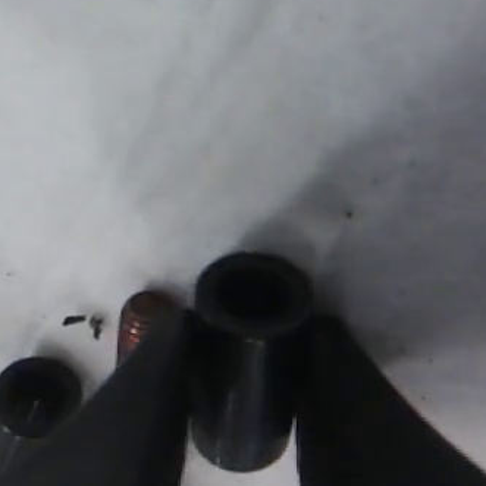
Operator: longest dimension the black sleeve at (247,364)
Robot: ~36 mm
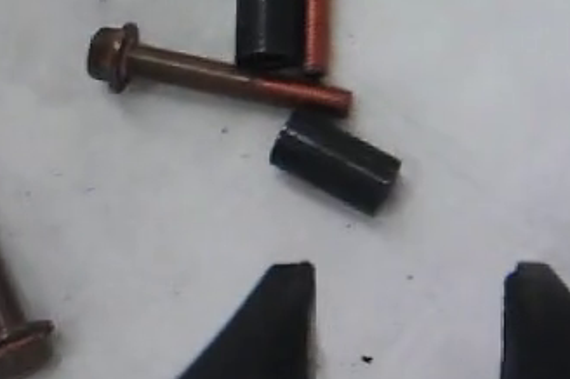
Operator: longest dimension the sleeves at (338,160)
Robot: ~36 mm
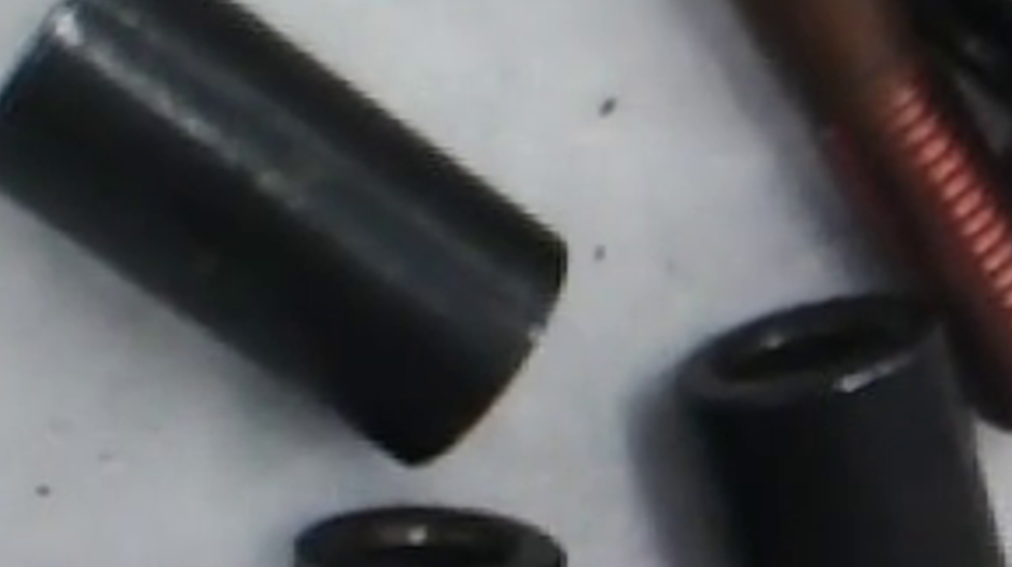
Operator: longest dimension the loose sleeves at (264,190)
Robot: ~35 mm
